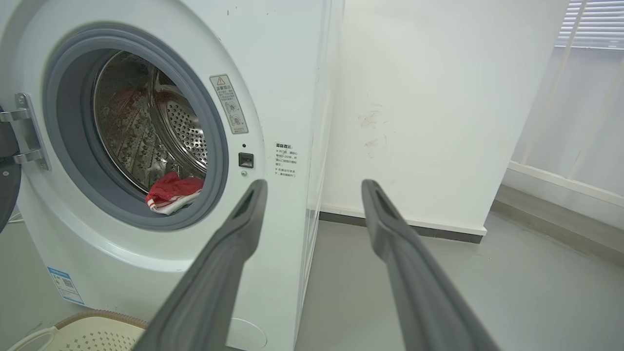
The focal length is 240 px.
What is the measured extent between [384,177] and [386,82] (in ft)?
1.167

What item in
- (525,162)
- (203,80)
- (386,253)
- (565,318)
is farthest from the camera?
(525,162)

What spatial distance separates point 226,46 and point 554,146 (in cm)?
162.1

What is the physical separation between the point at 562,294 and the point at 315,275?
0.851 meters

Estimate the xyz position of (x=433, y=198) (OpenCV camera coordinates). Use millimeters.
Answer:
(492, 105, 958)

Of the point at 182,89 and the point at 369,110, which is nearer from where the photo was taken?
the point at 182,89

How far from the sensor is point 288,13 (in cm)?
26.6

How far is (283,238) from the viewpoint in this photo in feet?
1.270

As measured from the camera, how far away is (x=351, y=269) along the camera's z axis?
81.9 centimetres

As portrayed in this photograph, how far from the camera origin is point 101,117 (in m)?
0.501

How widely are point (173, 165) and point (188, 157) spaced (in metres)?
0.058

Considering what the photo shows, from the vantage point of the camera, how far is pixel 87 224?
1.563 feet

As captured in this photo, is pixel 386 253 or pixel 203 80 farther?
pixel 203 80

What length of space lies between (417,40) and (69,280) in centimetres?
116.7

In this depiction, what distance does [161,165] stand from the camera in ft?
2.465

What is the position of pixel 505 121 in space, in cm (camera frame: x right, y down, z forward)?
(68.1, -17.9, 82.4)

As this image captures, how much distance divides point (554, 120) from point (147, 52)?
1.674 meters

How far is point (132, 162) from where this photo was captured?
66.4 centimetres

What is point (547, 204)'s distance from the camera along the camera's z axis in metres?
1.256

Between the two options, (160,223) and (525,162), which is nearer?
(160,223)

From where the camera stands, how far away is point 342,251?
2.954ft

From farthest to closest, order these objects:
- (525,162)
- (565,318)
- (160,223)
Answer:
(525,162) > (565,318) > (160,223)

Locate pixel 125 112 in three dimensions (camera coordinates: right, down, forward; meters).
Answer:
(-0.511, -0.165, 0.653)
